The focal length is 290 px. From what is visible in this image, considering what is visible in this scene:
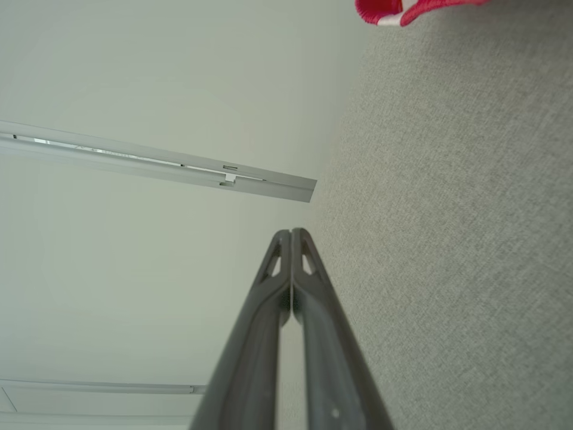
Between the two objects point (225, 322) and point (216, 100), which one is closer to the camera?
point (216, 100)

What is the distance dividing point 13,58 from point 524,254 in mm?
857

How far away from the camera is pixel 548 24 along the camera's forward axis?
0.445ft

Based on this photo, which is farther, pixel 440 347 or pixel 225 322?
pixel 225 322

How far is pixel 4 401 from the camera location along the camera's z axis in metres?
1.11

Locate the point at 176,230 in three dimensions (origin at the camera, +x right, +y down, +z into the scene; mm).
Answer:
(-313, 45, 826)

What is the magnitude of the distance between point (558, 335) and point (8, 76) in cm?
89.8

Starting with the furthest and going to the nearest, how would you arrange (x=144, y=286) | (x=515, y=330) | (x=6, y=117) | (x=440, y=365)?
(x=144, y=286)
(x=6, y=117)
(x=440, y=365)
(x=515, y=330)

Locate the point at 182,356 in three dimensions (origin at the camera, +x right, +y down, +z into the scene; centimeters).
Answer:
(-41.4, 56.1, 115.2)

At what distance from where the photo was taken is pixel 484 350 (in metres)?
0.15

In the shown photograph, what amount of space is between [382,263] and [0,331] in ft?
4.59

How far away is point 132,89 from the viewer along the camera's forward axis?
2.028 ft

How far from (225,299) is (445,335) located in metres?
0.91

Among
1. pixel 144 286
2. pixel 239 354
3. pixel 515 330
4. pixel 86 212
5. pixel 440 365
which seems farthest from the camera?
pixel 144 286

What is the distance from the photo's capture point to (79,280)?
88.8 centimetres

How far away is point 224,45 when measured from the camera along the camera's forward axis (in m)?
0.58

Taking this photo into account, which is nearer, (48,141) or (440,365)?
(440,365)

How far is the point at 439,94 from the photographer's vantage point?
0.20 metres

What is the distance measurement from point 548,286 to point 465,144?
8.9 cm

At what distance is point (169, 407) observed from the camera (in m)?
1.19

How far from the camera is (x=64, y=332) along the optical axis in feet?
3.33

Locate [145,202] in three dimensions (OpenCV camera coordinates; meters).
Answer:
(-0.374, -0.034, 0.768)

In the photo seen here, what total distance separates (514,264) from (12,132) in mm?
884
